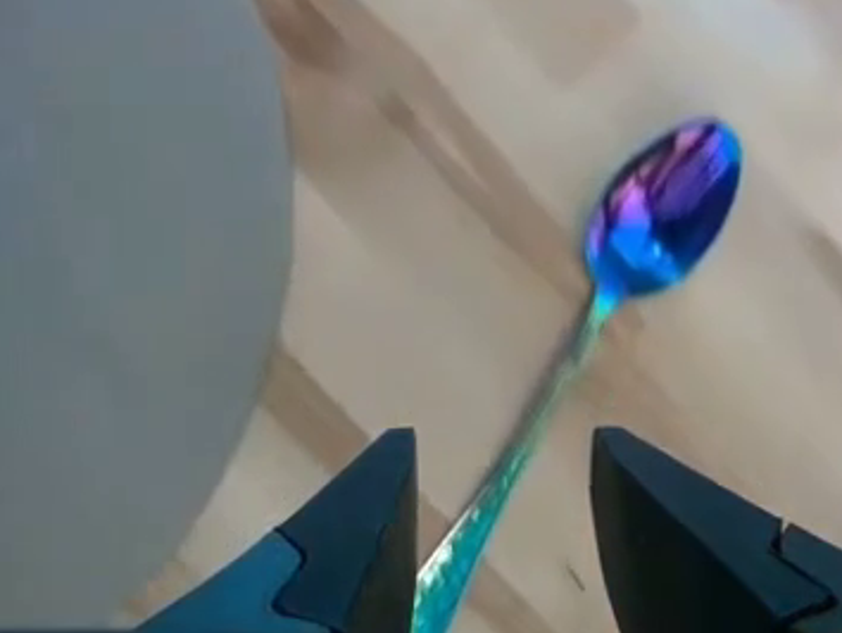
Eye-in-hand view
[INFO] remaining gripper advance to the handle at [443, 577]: 0.13m
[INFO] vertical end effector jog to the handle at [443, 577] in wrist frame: 0.12m down
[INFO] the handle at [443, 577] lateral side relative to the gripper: left
